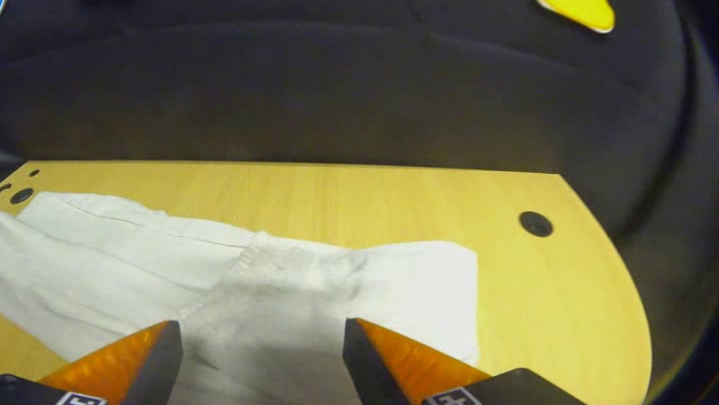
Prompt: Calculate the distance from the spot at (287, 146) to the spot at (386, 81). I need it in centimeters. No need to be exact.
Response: 18

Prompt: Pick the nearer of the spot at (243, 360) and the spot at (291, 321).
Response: spot at (243, 360)

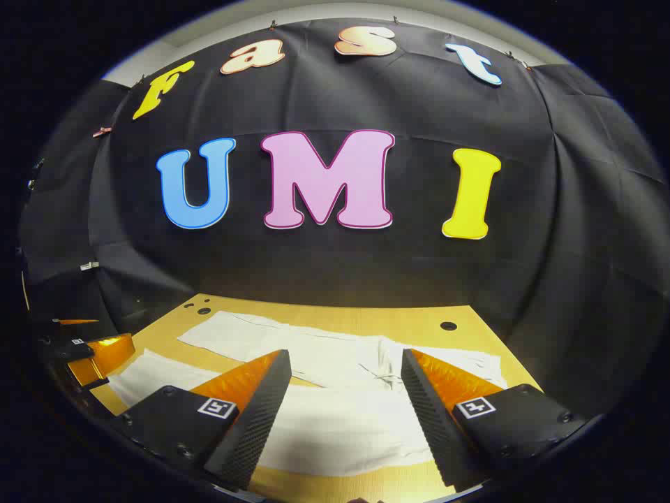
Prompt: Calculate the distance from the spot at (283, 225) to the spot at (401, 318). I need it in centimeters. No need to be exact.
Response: 49

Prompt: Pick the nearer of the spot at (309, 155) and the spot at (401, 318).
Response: spot at (309, 155)

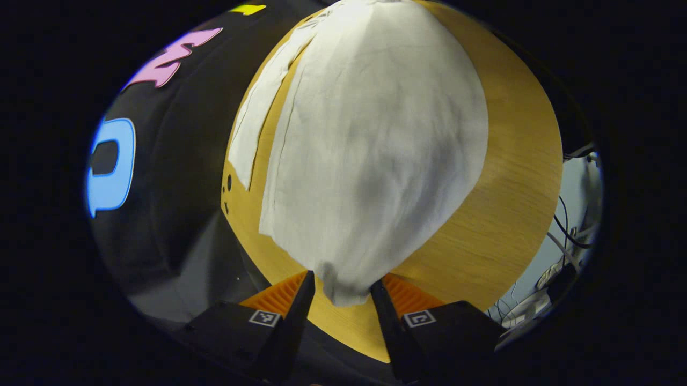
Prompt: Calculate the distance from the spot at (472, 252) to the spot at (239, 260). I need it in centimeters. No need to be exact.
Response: 72

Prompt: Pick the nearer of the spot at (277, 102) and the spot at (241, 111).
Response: spot at (277, 102)

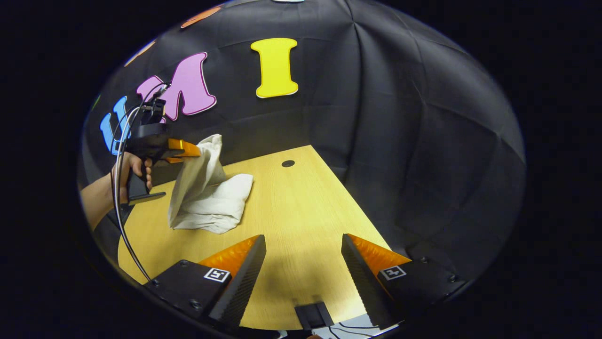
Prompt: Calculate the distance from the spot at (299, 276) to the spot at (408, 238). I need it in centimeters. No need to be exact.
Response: 82

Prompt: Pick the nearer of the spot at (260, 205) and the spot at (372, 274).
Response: spot at (372, 274)

